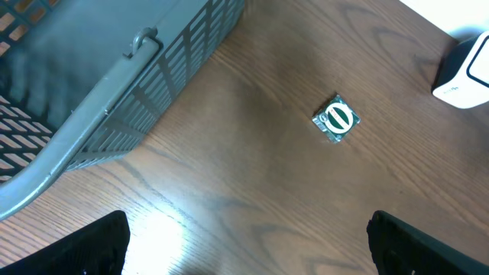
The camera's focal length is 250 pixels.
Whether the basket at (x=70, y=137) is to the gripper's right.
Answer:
nope
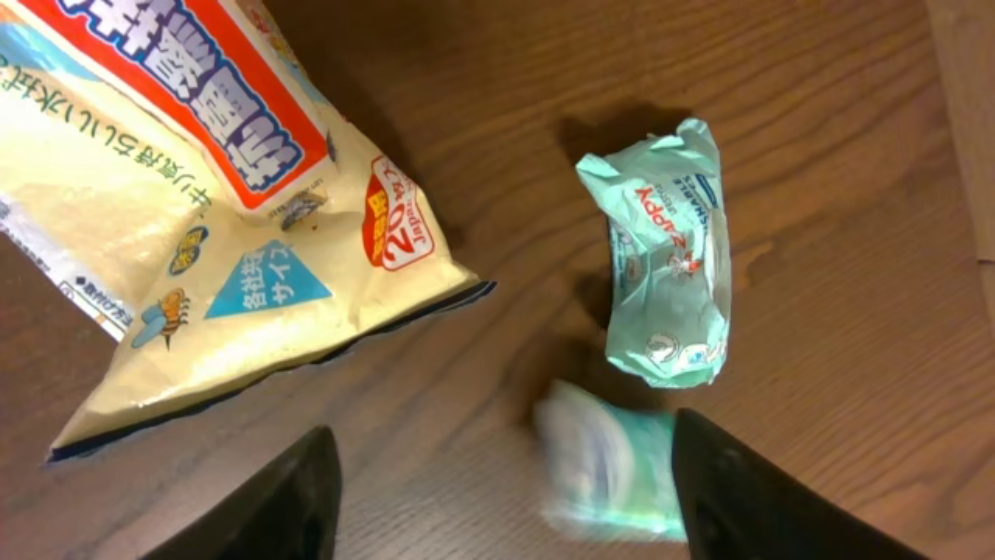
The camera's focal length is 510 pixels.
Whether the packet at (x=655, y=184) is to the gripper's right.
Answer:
yep
